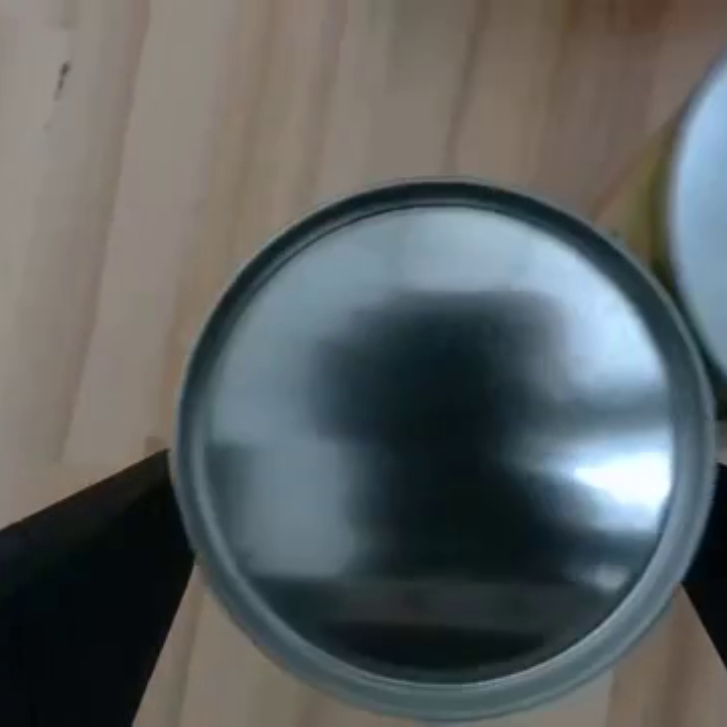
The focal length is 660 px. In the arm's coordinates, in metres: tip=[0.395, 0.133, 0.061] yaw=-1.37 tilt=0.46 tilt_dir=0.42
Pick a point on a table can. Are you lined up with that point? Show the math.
Table can: pixel (441, 435)
Spot straight below the gripper: (446, 483)
Error right in the image ≈ 0.001 m
Error up in the image ≈ 0.008 m
Image right, in the arm's axes = (cos(yaw), sin(yaw)) = (cos(-1.37), sin(-1.37)) = (0.199, -0.980)
Image up, in the arm's axes = (-sin(yaw), cos(yaw)) = (0.980, 0.199)
Move = error right · image right + error up · image up = 0.001 · (0.199, -0.980) + 0.008 · (0.980, 0.199) = (0.008, 0.001) m
Target = tip + move = (0.395, 0.133) + (0.008, 0.001) = (0.403, 0.134) m
Distance to move = √(0.008² + 0.001²) = 0.008 m
Lined up (within 0.02 m)? 0.008 < 0.02, so yes
